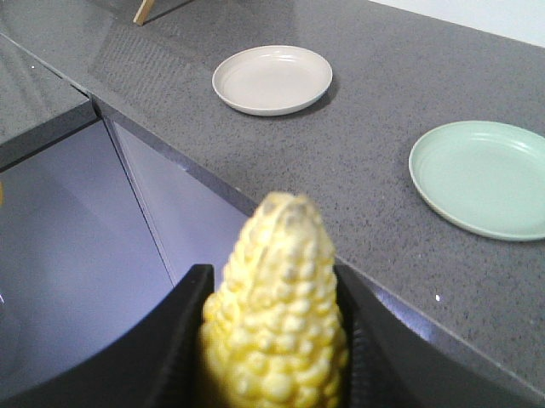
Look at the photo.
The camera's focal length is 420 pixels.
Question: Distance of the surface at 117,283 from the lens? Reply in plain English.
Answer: The range from the camera to the surface at 117,283 is 1.016 meters.

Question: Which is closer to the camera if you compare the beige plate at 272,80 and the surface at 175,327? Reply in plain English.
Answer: Checking the beige plate at 272,80 against the surface at 175,327, the one with less depth is the surface at 175,327.

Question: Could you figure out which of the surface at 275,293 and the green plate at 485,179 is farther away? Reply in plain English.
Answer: Between the surface at 275,293 and the green plate at 485,179, the one lying at greater depth is the green plate at 485,179.

